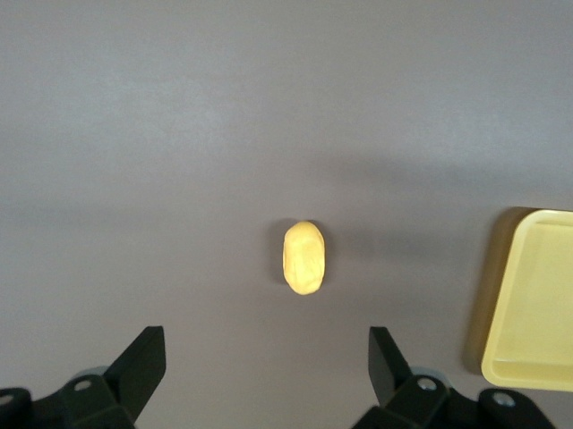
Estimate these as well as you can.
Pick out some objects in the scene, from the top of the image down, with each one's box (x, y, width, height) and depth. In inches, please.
yellow plastic tray: [482, 210, 91, 181]; 19.7 in
yellow oval object: [283, 221, 42, 74]; 16.4 in

